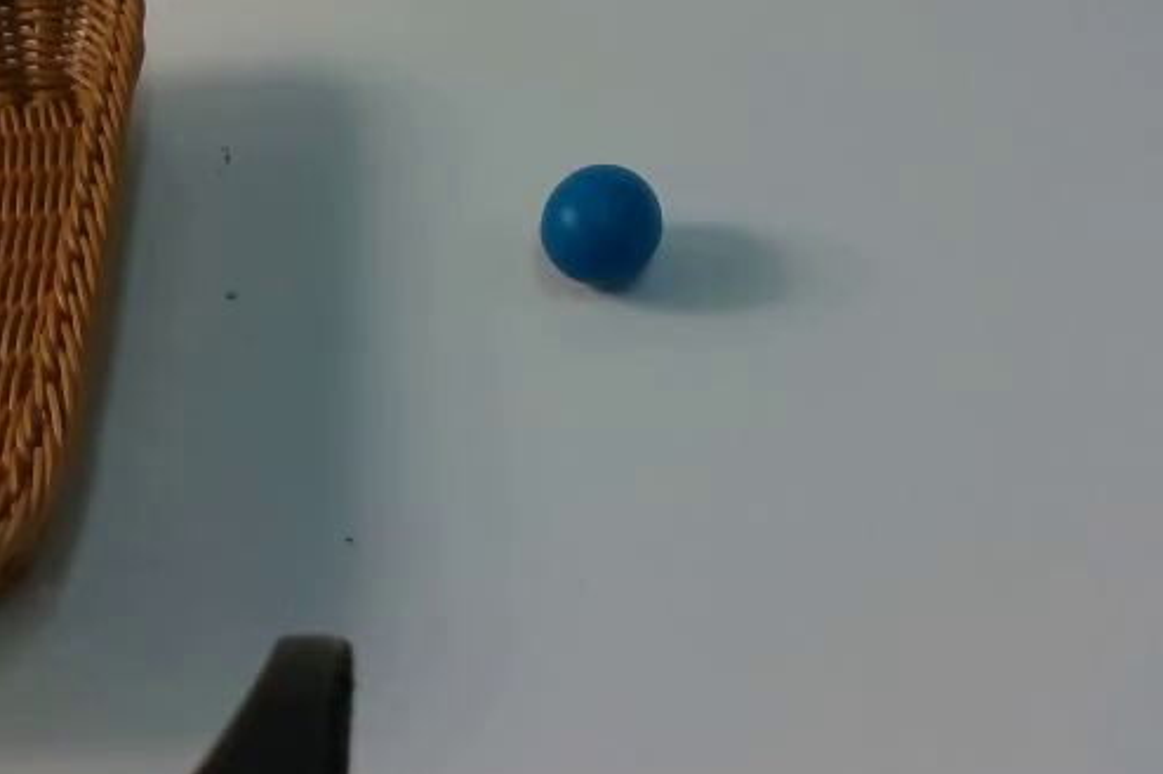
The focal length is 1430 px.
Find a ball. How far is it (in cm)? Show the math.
Pixel: (601, 227)
Opposite edges: (546, 197), (656, 252)
Size in the image = √((656 − 546)² + (252 − 197)²) = 123 px
Actual size ≈ 4.2 cm
Distance = focal length × actual size ÷ size in the image = 1430 × 4.2 ÷ 123 = 48.8 cm
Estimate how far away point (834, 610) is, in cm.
41.8
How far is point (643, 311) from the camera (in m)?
0.50
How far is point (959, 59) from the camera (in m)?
0.56
